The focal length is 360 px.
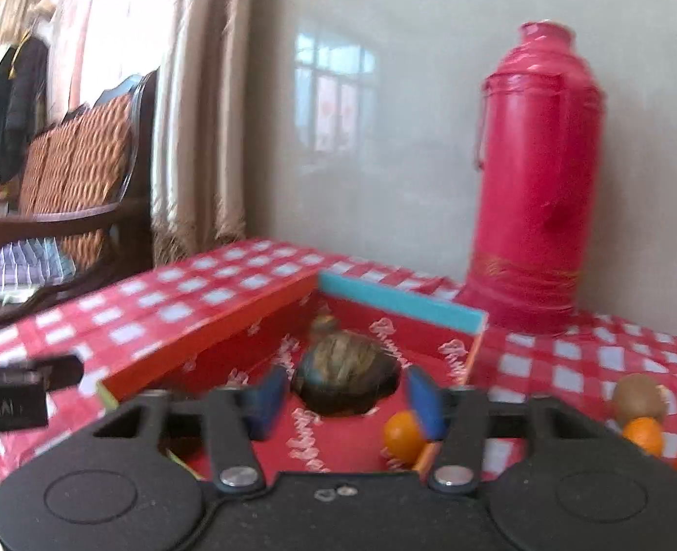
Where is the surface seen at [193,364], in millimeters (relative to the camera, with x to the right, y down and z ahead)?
(-98, 59, 227)

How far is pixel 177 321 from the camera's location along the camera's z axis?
0.348 meters

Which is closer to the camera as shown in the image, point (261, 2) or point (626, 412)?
point (626, 412)

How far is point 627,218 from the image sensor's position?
378 mm

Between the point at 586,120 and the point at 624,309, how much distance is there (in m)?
0.298

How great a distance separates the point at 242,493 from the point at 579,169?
373mm

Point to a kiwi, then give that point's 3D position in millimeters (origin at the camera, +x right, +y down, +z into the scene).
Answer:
(640, 397), at (230, 91, 193)

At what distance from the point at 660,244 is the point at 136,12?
169.2cm

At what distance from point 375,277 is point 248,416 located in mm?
423

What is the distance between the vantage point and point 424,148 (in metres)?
0.518

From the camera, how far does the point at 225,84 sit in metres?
0.587

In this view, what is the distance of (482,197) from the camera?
38.3 centimetres

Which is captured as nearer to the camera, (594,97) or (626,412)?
(626,412)

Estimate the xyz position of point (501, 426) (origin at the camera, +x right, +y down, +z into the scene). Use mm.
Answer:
(41, 38, 79)

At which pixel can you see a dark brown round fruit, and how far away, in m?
(345, 375), 0.118 m

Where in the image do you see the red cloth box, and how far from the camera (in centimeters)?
(401,301), 31.3 centimeters

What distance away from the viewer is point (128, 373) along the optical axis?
7.05 inches

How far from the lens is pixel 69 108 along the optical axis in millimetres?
1303

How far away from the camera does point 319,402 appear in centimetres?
11.9

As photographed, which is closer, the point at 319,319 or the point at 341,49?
the point at 319,319
